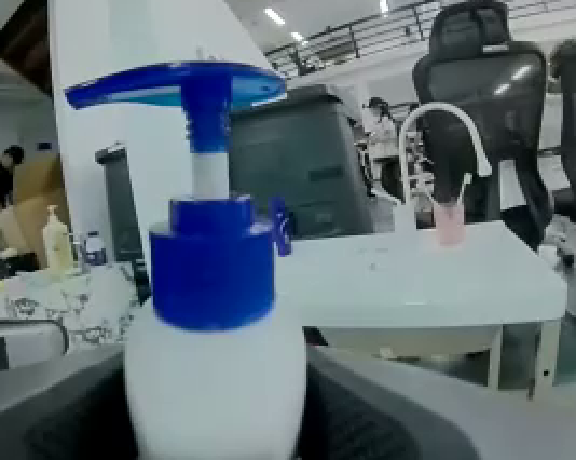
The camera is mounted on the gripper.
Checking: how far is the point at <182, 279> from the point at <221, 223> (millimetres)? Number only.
17
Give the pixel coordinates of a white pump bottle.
<212, 456>
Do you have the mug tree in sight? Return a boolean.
False
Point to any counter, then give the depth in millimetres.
<410, 275>, 657 mm
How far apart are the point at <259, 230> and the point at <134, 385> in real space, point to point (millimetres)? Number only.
56
